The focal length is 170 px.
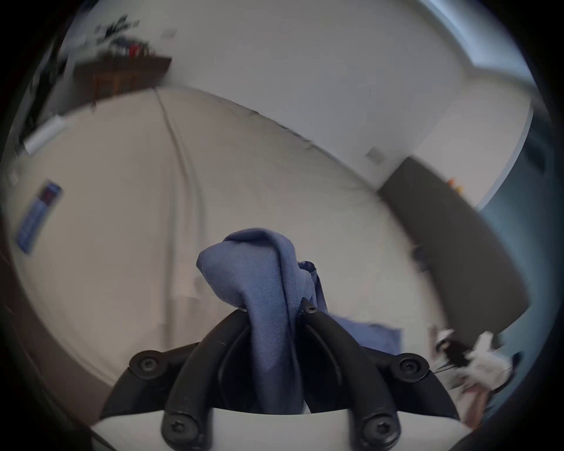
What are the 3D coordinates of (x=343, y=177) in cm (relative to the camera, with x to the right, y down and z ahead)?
(37.4, -29.9, 94.7)

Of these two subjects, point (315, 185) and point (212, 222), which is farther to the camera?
point (315, 185)

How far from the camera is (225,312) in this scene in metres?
0.206

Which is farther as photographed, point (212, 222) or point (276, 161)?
point (276, 161)

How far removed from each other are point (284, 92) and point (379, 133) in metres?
0.839

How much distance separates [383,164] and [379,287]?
1.323 meters

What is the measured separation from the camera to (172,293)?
0.187 metres

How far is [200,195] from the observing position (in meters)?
0.321

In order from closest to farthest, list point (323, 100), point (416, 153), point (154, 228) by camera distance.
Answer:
point (154, 228) < point (323, 100) < point (416, 153)

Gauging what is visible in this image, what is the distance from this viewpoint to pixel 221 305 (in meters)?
0.211

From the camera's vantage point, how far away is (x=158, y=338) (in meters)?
0.139

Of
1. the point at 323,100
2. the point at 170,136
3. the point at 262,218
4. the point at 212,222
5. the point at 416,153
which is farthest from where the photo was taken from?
the point at 416,153

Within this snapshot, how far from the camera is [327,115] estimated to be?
1.093 meters

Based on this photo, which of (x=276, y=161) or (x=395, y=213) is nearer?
(x=276, y=161)

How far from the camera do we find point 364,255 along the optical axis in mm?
464

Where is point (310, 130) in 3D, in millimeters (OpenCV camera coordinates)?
(228, -773, 1195)

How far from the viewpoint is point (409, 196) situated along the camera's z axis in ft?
3.519

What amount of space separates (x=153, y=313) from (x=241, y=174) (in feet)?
1.281

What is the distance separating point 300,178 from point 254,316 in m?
0.592

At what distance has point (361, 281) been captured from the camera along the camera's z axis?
1.247 feet

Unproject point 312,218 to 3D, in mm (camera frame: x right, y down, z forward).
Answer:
(86, -21, 463)

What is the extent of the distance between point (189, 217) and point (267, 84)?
1.269 m

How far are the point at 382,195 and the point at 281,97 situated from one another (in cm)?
113.0
